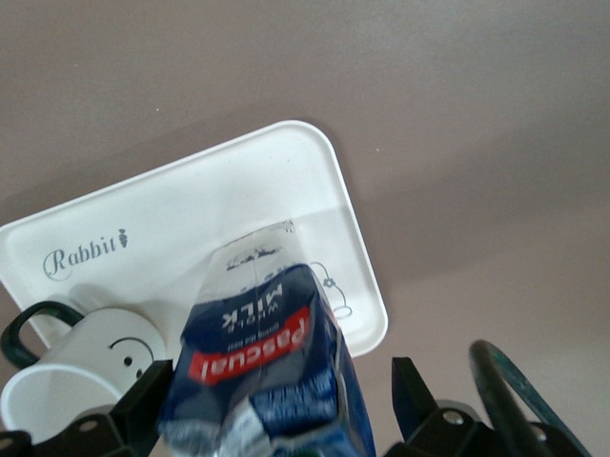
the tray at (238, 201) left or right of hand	left
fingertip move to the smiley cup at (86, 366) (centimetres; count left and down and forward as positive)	+15, +5, +9
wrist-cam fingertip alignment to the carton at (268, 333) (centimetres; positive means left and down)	+0, -2
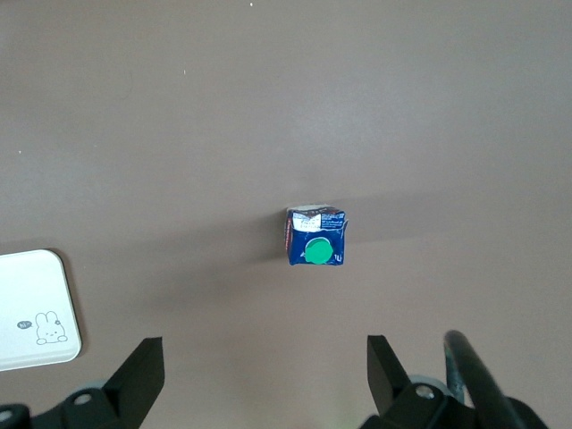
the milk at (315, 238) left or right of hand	right
